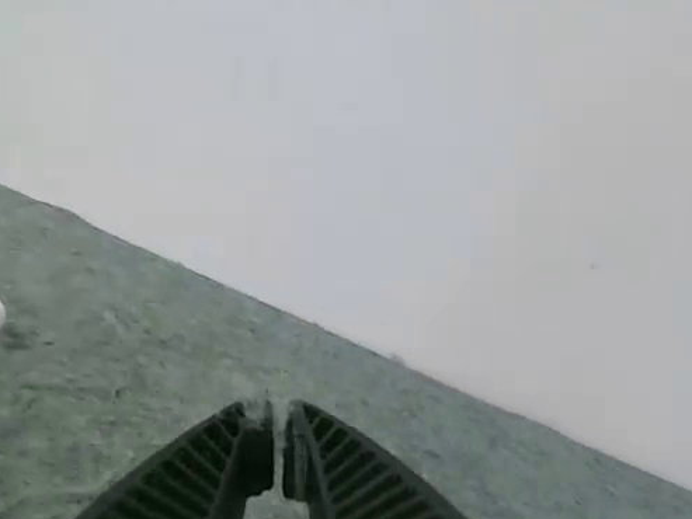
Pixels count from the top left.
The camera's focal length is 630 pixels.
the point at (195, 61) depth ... 46 cm
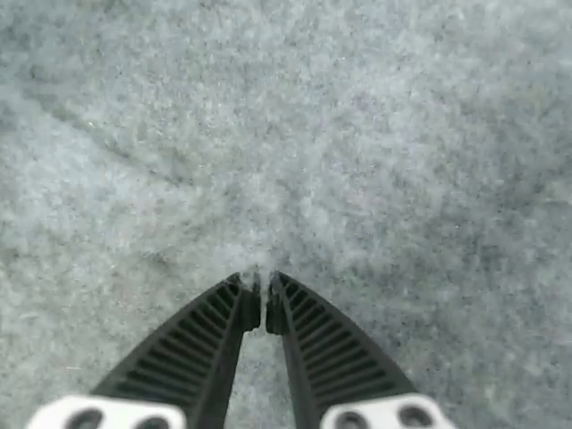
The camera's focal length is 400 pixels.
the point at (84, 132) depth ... 14 cm
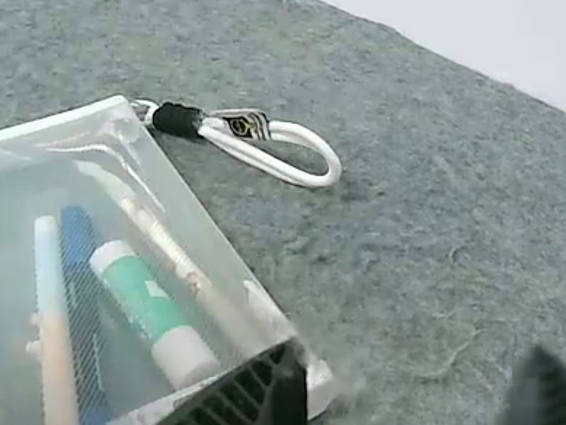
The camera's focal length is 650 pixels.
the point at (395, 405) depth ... 26 cm
